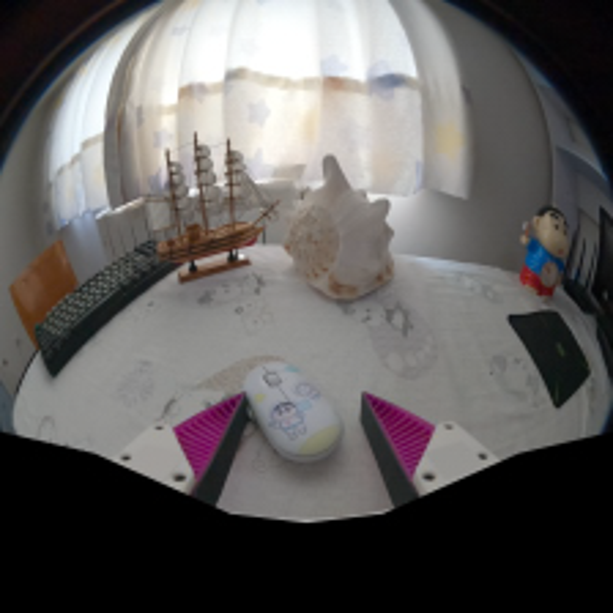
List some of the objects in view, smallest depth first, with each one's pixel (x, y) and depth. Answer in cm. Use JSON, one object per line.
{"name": "white computer mouse", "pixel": [294, 417], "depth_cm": 16.4}
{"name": "white conch shell", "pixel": [337, 239], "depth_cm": 31.1}
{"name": "wooden model sailing ship", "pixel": [217, 228], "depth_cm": 36.3}

